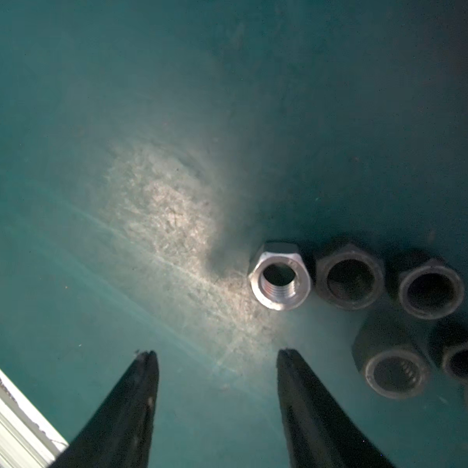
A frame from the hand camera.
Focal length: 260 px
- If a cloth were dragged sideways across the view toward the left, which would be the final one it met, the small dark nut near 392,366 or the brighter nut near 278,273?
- the brighter nut
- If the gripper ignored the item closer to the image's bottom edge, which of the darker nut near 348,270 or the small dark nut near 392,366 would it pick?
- the darker nut
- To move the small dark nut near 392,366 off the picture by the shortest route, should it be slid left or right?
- right
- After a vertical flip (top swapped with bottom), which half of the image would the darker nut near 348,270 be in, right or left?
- right
